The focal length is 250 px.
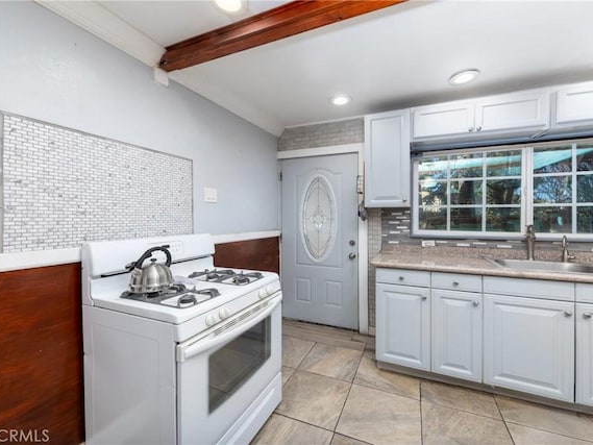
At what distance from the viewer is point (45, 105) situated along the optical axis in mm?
1264

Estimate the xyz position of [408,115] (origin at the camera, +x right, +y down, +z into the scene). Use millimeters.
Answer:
(993, -948, 2200)

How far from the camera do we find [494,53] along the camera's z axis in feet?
5.26

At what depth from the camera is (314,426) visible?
154cm

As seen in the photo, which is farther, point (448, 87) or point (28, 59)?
point (448, 87)

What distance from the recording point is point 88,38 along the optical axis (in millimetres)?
1412

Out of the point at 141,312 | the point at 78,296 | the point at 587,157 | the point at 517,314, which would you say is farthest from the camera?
the point at 587,157

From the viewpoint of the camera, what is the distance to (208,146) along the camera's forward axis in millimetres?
2162

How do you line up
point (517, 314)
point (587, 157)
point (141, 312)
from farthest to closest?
1. point (587, 157)
2. point (517, 314)
3. point (141, 312)

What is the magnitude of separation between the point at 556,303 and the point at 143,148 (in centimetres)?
281

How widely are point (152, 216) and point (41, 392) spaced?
988mm

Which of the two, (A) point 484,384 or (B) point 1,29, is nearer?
(B) point 1,29

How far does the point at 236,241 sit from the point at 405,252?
5.48ft

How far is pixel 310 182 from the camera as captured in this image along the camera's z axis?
9.86 ft

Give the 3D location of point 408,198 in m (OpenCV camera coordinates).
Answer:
(1.02, -0.22, 2.26)

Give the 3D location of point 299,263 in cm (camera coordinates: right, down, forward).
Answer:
(5, 49, 309)

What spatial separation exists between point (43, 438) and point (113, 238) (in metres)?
0.96

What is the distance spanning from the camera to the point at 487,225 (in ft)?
7.47

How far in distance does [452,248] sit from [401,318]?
2.93 ft

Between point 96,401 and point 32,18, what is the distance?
182 cm

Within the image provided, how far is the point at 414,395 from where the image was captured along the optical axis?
178 centimetres

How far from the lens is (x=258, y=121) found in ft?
8.80

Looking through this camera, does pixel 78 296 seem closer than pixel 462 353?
Yes
